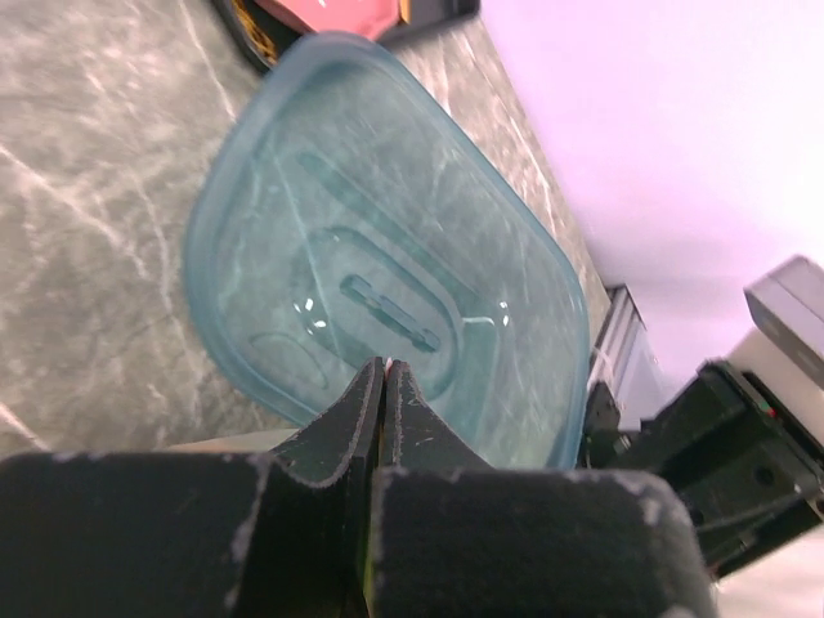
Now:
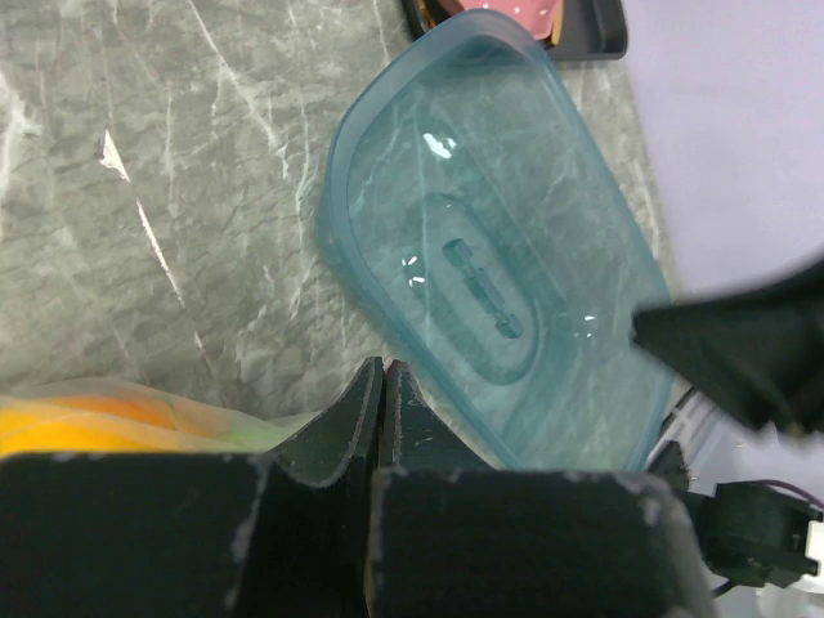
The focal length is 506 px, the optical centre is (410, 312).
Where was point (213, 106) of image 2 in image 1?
[26, 225]
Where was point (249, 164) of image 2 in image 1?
[94, 277]
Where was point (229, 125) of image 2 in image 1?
[56, 241]
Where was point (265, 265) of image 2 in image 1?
[150, 383]
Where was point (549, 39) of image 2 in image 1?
[399, 19]
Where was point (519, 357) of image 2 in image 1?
[442, 364]
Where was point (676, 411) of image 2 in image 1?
[596, 350]
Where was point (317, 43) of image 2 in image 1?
[135, 104]
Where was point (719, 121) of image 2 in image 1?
[582, 64]
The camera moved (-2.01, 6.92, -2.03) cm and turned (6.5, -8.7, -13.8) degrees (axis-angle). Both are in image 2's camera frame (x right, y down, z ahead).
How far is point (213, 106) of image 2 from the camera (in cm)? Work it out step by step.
Same point in image 1: (26, 225)
Lens distortion: small
Corrected for the turn = (26, 225) rotated by (-6.5, 8.7, 13.8) degrees = (162, 218)
Parallax in y = 218 − 106 = 112 px
Pixels from centre = 218 − 312 = -94 px
Depth = (focal length × move down − pixels from centre × move ahead) / parallax = (506 × 6.92 − (-94) × (-2.03)) / 112 = (3501.52 − 190.82) / 112 = 3310.7 / 112 = 29.6 cm
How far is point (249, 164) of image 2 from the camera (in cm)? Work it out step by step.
Same point in image 1: (94, 277)
Lens distortion: small
Corrected for the turn = (94, 277) rotated by (-6.5, 8.7, 13.8) degrees = (203, 275)
Parallax in y = 275 − 164 = 111 px
Pixels from centre = 275 − 312 = -37 px
Depth = (focal length × move down − pixels from centre × move ahead) / parallax = (506 × 6.92 − (-37) × (-2.03)) / 111 = (3501.52 − 75.11) / 111 = 3426.41 / 111 = 30.9 cm
